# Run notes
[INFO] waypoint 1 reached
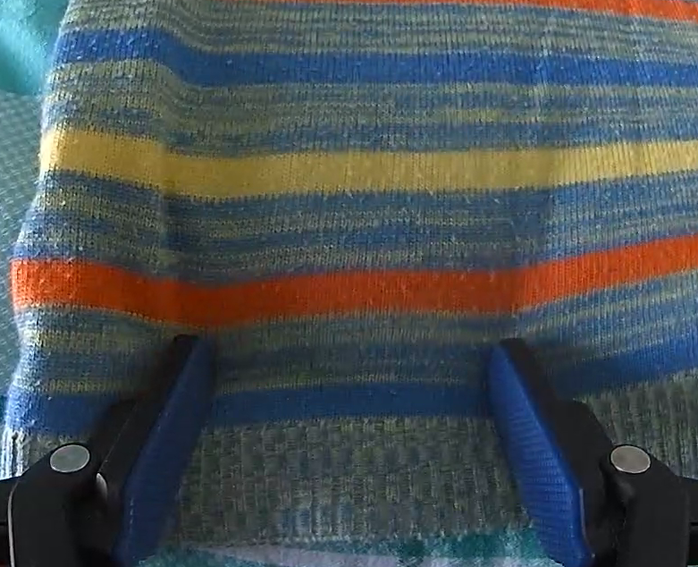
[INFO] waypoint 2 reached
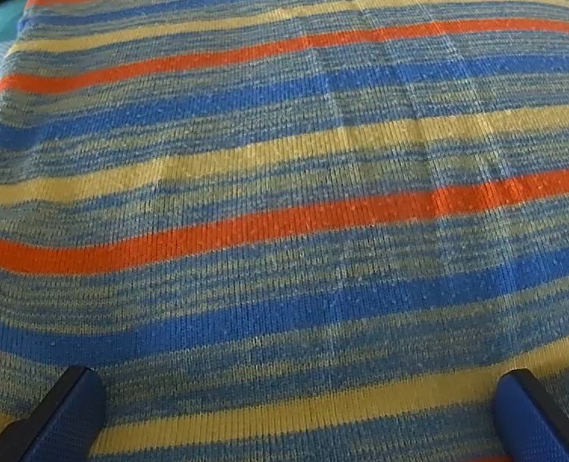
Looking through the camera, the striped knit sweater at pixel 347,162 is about 13.1 cm away.
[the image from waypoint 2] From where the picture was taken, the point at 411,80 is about 15.0 cm away.
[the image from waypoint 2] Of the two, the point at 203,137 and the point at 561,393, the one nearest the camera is the point at 561,393.
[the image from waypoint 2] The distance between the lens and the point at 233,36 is 17.3 cm.
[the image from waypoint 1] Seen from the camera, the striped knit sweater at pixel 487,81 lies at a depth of 11.7 cm.
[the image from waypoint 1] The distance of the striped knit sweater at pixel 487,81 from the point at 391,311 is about 5.7 cm.
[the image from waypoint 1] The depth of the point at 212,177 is 10.9 cm.
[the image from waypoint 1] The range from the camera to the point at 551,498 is 7.8 cm.
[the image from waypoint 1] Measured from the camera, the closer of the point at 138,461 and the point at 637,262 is the point at 138,461.
